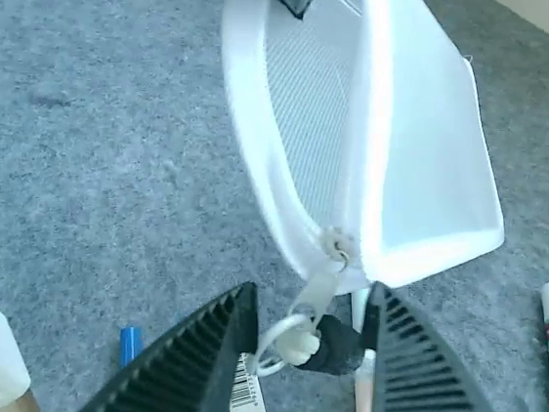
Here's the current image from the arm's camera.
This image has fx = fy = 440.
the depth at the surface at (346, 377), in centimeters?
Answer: 22.3 cm
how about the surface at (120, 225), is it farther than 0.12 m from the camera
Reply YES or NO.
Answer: YES
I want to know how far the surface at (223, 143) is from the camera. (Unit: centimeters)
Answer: 31.5 cm
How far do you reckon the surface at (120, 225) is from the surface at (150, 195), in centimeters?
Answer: 2.7 cm
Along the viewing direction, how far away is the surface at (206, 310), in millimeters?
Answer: 112 mm
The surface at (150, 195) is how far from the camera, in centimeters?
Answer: 28.3 cm
